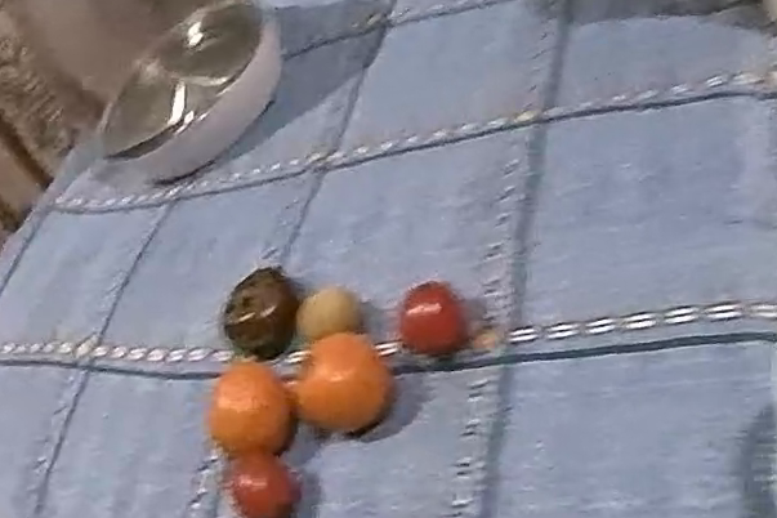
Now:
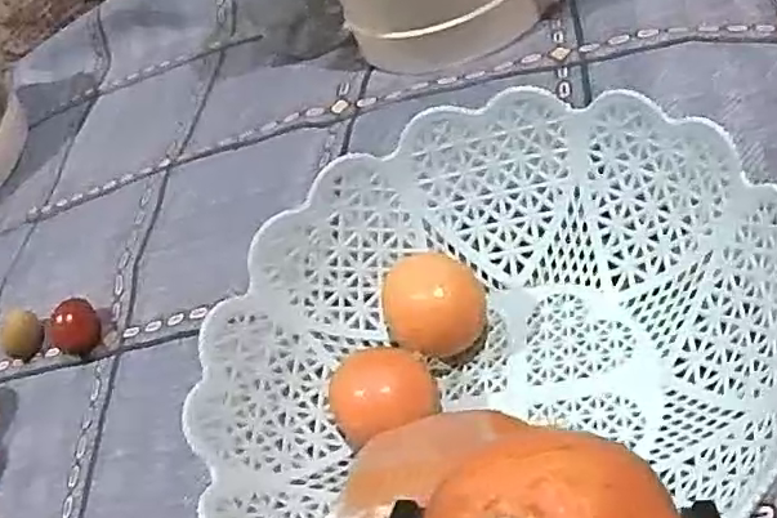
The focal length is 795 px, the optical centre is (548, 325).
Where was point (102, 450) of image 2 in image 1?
[501, 498]
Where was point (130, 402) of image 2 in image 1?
[540, 434]
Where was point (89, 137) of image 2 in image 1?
[387, 75]
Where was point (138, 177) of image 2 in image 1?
[486, 130]
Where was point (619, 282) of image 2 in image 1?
out of view
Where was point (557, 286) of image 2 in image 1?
out of view
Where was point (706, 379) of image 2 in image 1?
out of view
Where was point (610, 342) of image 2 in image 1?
out of view
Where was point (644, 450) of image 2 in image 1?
out of view
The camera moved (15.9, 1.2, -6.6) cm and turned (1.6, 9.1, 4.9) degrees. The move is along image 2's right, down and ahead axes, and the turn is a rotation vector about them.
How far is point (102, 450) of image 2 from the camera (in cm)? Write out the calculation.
Match in image 1: (501, 498)
Lens distortion: too large to triangulate
Depth ≈ 33.2 cm
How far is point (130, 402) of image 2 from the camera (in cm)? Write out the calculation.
Match in image 1: (540, 434)
Lens distortion: too large to triangulate
Depth ≈ 34.4 cm
